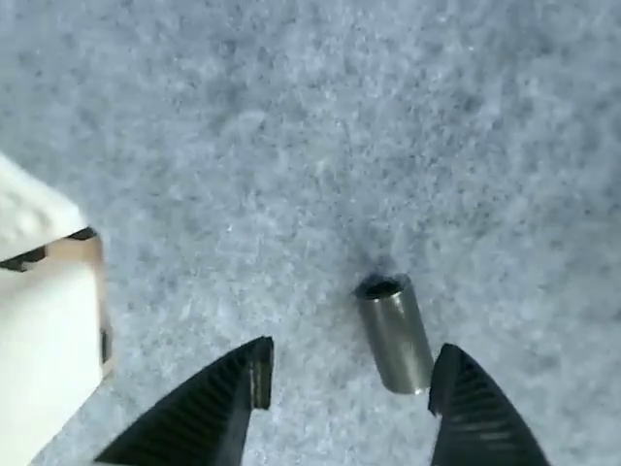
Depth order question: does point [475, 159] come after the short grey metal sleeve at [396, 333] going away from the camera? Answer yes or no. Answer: No.
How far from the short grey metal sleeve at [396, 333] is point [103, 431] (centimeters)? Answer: 12.8 centimeters.
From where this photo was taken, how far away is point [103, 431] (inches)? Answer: 7.2 inches.
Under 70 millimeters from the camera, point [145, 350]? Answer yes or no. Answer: No.
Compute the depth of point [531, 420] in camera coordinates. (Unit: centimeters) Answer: 19.0 centimeters.
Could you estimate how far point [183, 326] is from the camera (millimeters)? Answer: 160 millimeters.
